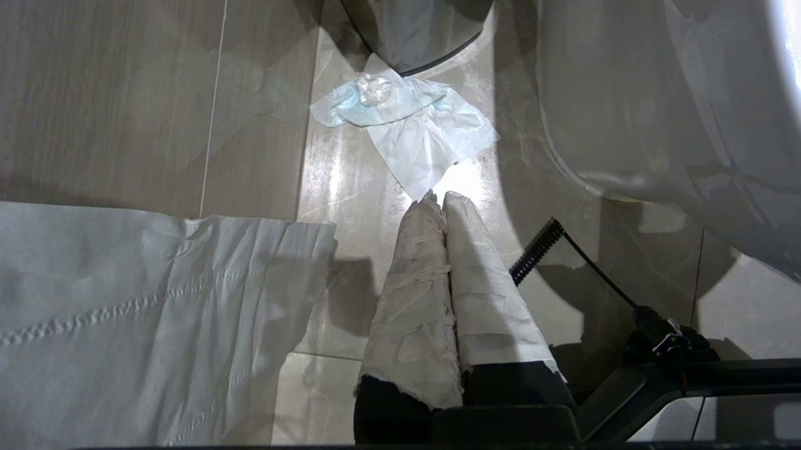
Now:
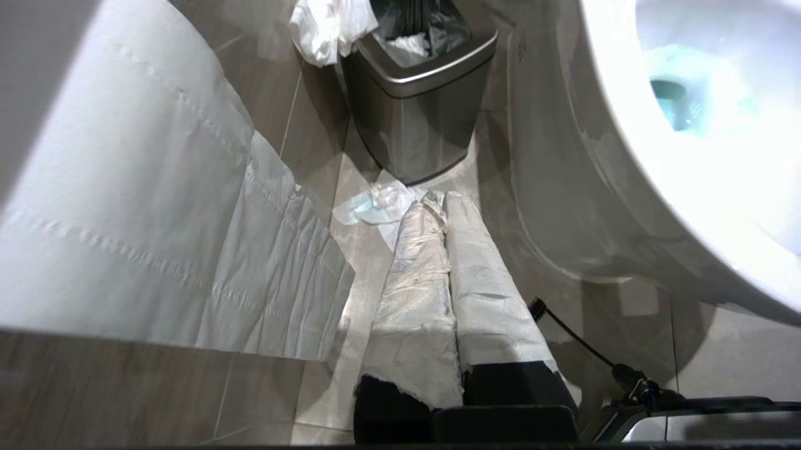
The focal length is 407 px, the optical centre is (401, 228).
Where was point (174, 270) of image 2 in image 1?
out of view
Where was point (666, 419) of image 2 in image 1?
[702, 400]
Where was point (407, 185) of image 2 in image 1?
[403, 74]
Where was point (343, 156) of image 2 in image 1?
[319, 32]
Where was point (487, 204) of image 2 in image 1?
[504, 101]
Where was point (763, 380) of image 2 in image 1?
[784, 309]
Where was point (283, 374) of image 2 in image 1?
hidden
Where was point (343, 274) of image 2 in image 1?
[318, 243]
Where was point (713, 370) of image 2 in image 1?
[734, 299]
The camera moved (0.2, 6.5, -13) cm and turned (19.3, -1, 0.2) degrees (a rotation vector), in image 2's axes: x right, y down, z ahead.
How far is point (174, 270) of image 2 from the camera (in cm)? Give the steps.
Same point in image 1: out of view, so can't triangulate
Depth by eye ≈ 13.9 cm
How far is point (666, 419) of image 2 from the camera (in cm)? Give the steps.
Same point in image 1: (702, 400)
Lens distortion: small
With the camera's turn undone = (702, 400) rotated by (-19.3, 1, -0.2) degrees = (790, 601)
Disparity in y = 601 - 419 = 182 px
Pixels from centre = 601 - 228 = 373 px
Depth = (focal length × move down - pixels from centre × move ahead) / disparity = (407 × 6.5 - 373 × (-13)) / 182 = (2645.5 - (-4849)) / 182 = 7494.5 / 182 = 41.2 cm
